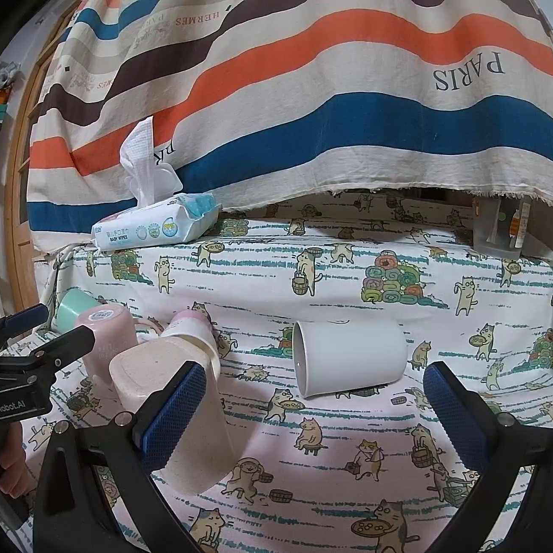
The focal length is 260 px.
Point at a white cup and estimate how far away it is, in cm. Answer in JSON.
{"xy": [354, 354], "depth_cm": 24.1}
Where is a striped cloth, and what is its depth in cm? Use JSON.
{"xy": [269, 102], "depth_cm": 28.5}
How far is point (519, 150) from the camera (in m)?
0.19
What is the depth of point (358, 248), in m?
0.30
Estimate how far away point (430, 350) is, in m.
0.32
